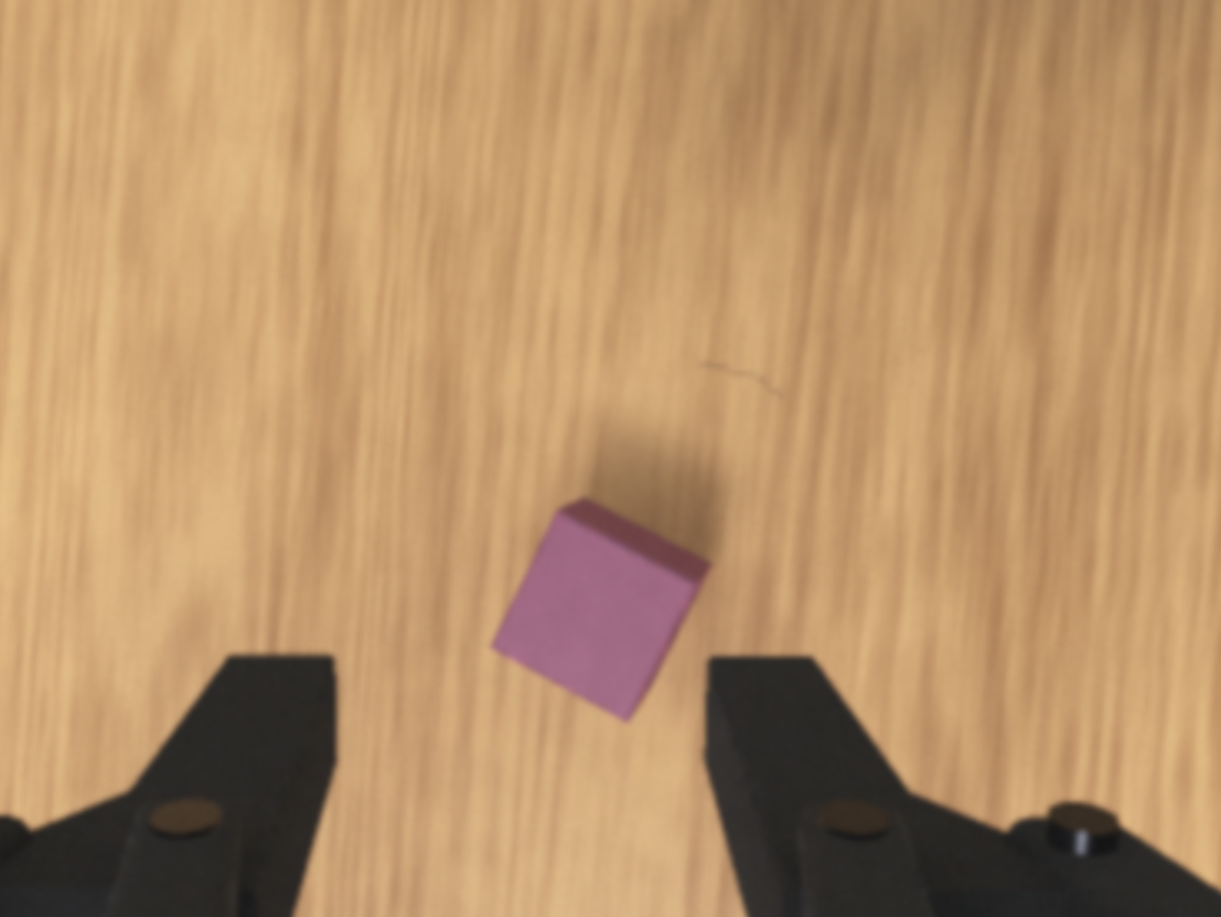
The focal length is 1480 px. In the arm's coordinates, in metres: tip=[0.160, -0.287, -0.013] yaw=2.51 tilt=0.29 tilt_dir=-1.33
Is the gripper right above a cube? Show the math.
Cube: pixel (600, 607)
Spot straight below the gripper: (632, 601)
Offset right in the image ≈ -0.004 m
Offset up in the image ≈ -0.002 m
Image right, in the arm's axes = (cos(yaw), sin(yaw)) = (cos(2.51), sin(2.51)) = (-0.807, 0.590)
Image up, in the arm's axes = (-sin(yaw), cos(yaw)) = (-0.590, -0.807)
Move = offset right × image right + offset up × image up = -0.004 × (-0.807, 0.590) + (-0.002) × (-0.590, -0.807) = (0.004, -0.001) m
Goal = tip + move = (0.160, -0.287) + (0.004, -0.001) = (0.164, -0.288) m
Length of the move = √(0.004² + (-0.001)²) = 0.004 m
Lined up (within 0.02 m)? 0.004 < 0.02, so yes
